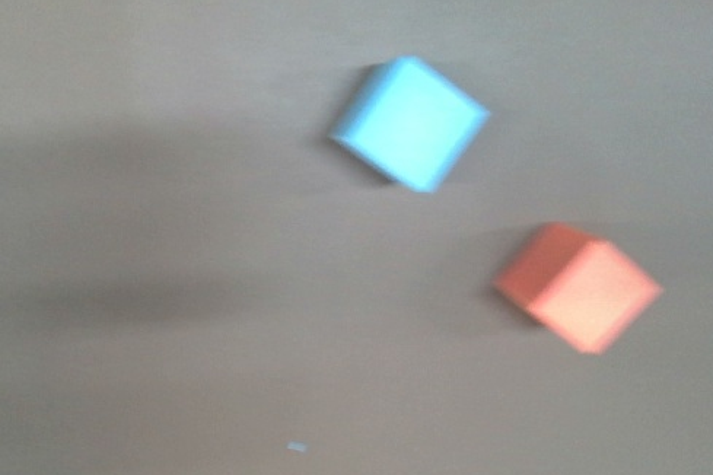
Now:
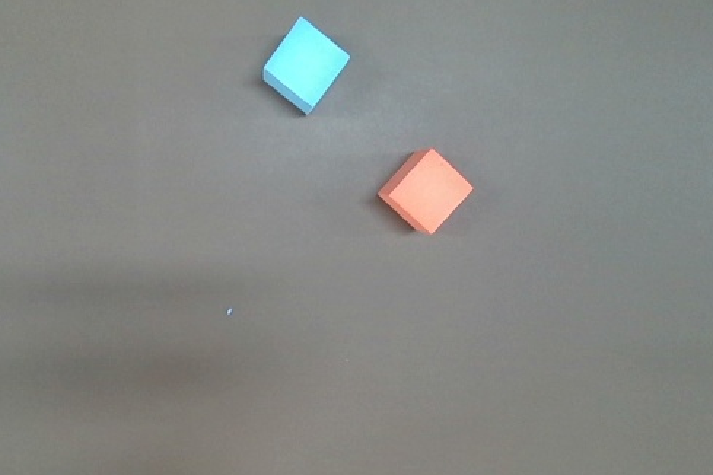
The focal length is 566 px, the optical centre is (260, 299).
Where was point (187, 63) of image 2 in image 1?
[215, 122]
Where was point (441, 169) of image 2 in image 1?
[614, 267]
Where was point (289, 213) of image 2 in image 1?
[376, 319]
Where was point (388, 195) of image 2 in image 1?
[531, 304]
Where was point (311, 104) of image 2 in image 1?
[421, 187]
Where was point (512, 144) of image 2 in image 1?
[690, 197]
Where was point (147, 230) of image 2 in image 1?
[180, 360]
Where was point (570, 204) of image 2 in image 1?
out of view
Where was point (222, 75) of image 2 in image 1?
[270, 135]
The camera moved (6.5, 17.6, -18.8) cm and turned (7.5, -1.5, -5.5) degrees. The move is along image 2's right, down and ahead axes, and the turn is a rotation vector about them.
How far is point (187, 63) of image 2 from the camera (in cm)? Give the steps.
In image 1: (215, 122)
Lens distortion: small
Corrected for the turn = (215, 122) rotated by (-7.5, 1.5, 5.5) degrees = (244, 198)
Shift in y = 198 - 63 = 135 px
Pixels from centre = 198 - 299 = -101 px
Depth = (focal length * move down - pixels from centre * move ahead) / shift = (566 * 17.6 - (-101) * (-18.8)) / 135 = (9961.6 - 1898.8) / 135 = 8062.8 / 135 = 59.7 cm
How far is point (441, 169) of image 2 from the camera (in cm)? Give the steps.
In image 1: (614, 267)
Lens distortion: small
Corrected for the turn = (614, 267) rotated by (-7.5, 1.5, 5.5) degrees = (635, 377)
Shift in y = 377 - 169 = 208 px
Pixels from centre = 377 - 299 = 78 px
Depth = (focal length * move down - pixels from centre * move ahead) / shift = (566 * 17.6 - 78 * (-18.8)) / 208 = (9961.6 - (-1466.4)) / 208 = 11428 / 208 = 54.9 cm
